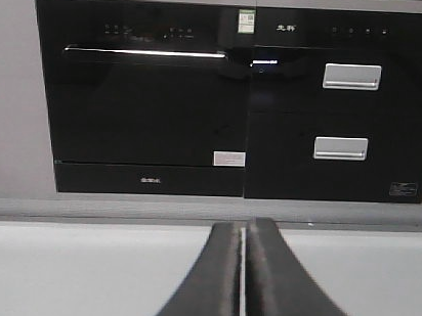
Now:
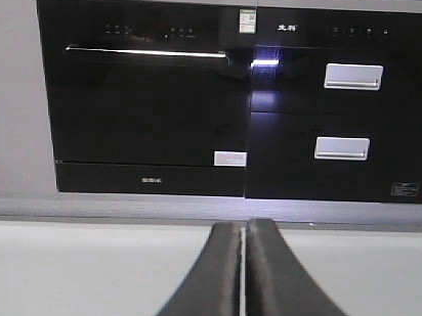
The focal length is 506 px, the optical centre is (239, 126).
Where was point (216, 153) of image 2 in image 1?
[215, 154]
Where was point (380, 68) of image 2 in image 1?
[379, 68]
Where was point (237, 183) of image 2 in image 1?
[236, 183]
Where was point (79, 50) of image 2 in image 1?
[78, 50]
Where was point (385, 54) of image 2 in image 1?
[384, 54]
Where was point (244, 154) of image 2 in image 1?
[243, 155]
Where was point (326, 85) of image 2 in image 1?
[324, 85]
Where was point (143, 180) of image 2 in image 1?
[143, 180]
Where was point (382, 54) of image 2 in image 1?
[381, 54]
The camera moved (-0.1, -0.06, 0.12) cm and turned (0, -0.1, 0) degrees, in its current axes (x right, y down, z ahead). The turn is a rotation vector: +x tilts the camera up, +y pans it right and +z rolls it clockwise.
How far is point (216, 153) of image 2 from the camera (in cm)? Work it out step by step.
Match in image 1: (215, 154)
Lens distortion: small
With the camera's turn undone = (215, 154) rotated by (0, 0.1, 0) degrees = (216, 154)
Disparity in y = 154 - 153 = 1 px, too small to triangulate
Depth by eye ≈ 156.5 cm
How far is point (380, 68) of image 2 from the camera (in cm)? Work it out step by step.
Match in image 1: (379, 68)
Lens distortion: small
With the camera's turn undone = (379, 68) rotated by (0, 0.1, 0) degrees = (380, 68)
Disparity in x = 380 - 380 = 0 px, too small to triangulate
Depth by eye ≈ 146.6 cm
